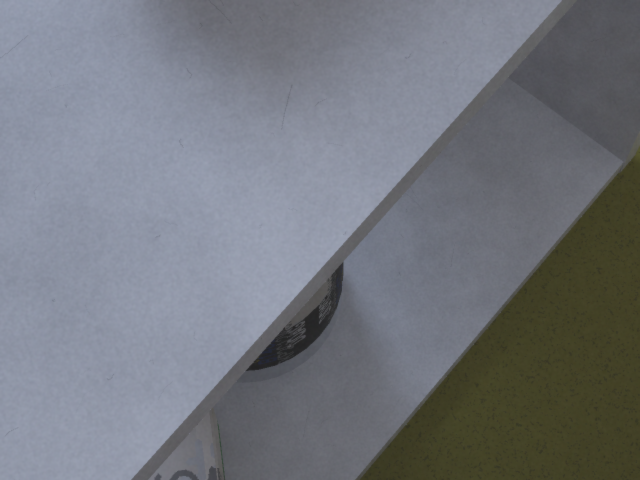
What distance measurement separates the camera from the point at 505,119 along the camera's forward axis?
1.758ft

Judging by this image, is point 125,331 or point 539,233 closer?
point 125,331

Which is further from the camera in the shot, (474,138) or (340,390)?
(474,138)

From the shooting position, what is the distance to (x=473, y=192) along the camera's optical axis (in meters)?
0.525

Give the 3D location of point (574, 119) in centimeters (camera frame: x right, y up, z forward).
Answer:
(9.3, 4.4, 53.1)

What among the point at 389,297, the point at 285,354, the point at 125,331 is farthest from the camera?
the point at 389,297

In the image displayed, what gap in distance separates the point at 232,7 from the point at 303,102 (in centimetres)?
2.4

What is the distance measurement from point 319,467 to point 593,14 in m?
0.175

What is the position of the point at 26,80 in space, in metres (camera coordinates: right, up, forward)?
(-0.054, 0.029, 0.268)

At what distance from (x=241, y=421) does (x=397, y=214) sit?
0.307ft

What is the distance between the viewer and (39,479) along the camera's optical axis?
24.2 cm

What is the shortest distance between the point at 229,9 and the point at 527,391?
27.0cm

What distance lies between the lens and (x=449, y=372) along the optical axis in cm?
51.1

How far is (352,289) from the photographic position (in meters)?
0.513

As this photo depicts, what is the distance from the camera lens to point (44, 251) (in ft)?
0.839

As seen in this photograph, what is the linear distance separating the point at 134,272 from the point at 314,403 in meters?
0.251

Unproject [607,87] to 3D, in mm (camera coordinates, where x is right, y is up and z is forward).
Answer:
(98, 52, 496)

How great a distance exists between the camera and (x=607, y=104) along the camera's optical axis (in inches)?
19.89

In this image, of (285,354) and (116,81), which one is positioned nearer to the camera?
(116,81)

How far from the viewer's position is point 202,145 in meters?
0.263

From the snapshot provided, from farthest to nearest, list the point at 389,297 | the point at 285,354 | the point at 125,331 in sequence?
1. the point at 389,297
2. the point at 285,354
3. the point at 125,331

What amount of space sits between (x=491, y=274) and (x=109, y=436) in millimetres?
288

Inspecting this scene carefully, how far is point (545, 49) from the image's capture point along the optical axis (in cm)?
50.6
